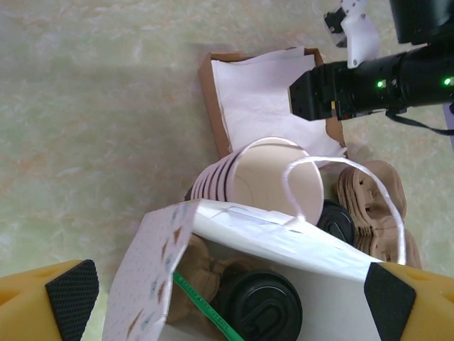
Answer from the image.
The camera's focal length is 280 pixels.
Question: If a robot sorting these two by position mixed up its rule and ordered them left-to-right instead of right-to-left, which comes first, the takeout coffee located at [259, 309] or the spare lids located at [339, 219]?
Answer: the takeout coffee

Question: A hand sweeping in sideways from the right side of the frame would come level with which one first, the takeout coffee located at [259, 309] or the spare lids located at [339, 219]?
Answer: the spare lids

